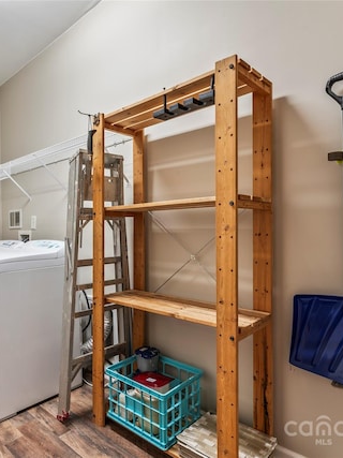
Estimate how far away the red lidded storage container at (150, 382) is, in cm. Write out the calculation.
Edges: (134, 374), (170, 388)
Physical span: about 20.3 cm
Span in the image = sqrt((170 - 134)^2 + (388 - 374)^2) = 39 px
Focal length: about 310 px
Distance = focal length * physical span / span in the image = 310 * 20.3 / 39 = 161.4 cm
